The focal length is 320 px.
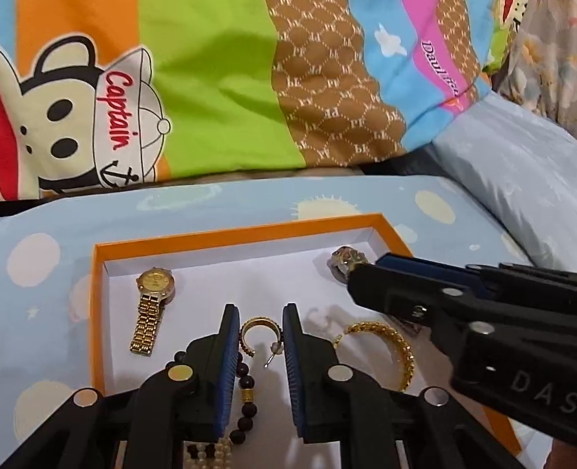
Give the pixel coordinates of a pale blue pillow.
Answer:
(537, 174)

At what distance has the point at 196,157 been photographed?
0.981ft

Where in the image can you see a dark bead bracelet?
[247, 390]

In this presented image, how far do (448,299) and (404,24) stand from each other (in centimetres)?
50.4

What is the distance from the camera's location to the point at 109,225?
208mm

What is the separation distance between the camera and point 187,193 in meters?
0.25

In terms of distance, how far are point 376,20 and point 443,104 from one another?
164mm

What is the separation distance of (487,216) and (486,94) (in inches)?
20.04

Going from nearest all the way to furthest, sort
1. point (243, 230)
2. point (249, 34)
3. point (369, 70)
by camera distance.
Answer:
point (243, 230) < point (249, 34) < point (369, 70)

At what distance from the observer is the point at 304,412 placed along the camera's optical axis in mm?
71

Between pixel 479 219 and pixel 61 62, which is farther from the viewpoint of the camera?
pixel 479 219

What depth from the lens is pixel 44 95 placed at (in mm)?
197

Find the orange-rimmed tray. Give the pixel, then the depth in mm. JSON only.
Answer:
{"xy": [209, 238], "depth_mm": 191}

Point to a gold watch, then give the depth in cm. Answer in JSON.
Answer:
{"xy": [152, 308], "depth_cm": 16.5}

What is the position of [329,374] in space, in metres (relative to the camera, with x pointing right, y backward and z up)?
(0.012, -0.079, -0.038)

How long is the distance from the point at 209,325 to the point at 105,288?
0.07 meters

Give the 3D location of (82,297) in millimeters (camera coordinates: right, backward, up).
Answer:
(-128, -164, -40)

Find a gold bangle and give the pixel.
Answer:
[393,349]

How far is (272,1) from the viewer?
293 millimetres

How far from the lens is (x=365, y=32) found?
367 mm

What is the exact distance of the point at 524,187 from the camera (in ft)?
1.12

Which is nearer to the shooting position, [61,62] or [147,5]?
[61,62]

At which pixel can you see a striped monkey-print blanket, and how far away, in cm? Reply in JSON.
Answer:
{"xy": [157, 51], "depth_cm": 25.2}
